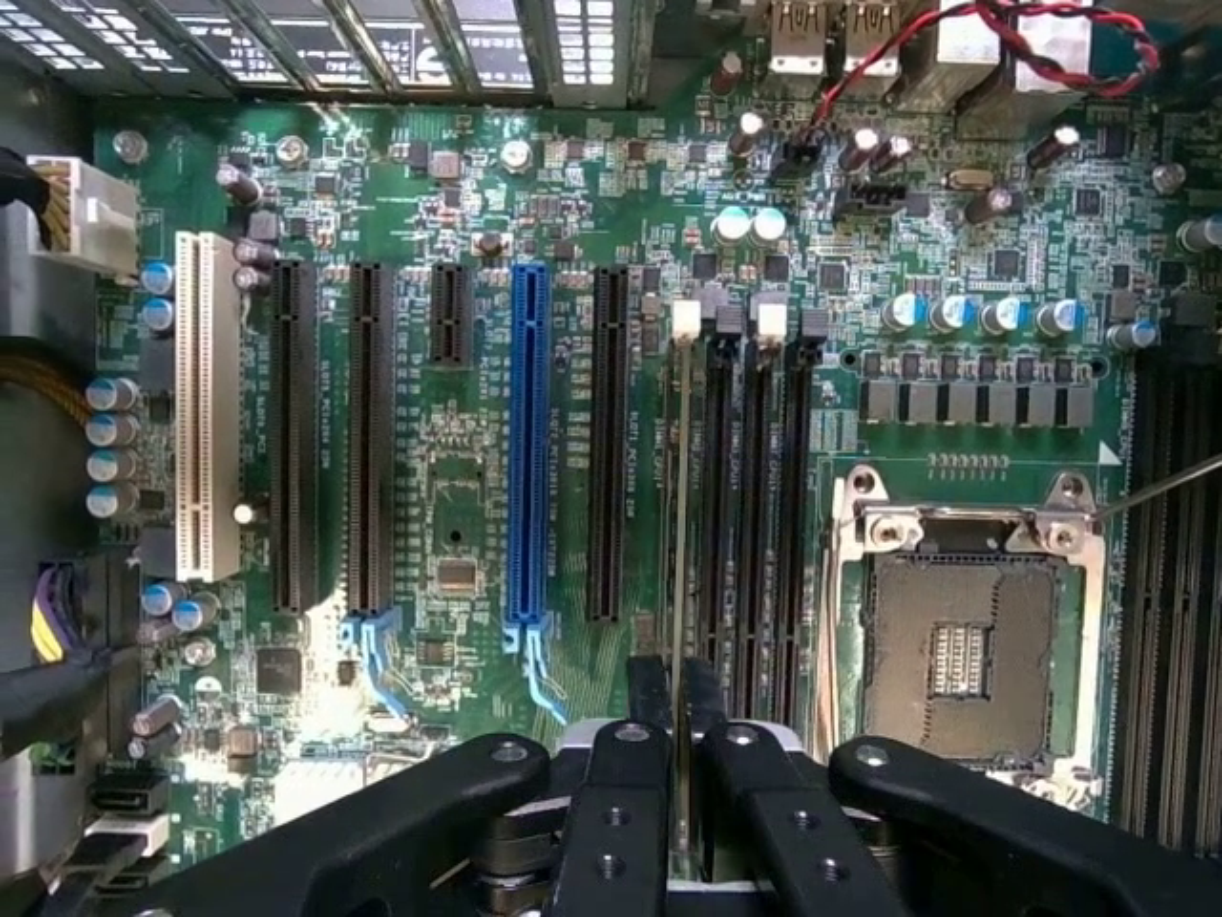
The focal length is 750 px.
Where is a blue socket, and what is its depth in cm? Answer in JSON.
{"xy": [529, 440], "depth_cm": 19.1}
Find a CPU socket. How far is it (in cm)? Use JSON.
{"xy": [965, 652], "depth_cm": 19.9}
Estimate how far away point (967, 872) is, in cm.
8.9
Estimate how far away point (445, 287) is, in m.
0.19
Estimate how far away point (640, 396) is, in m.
0.20
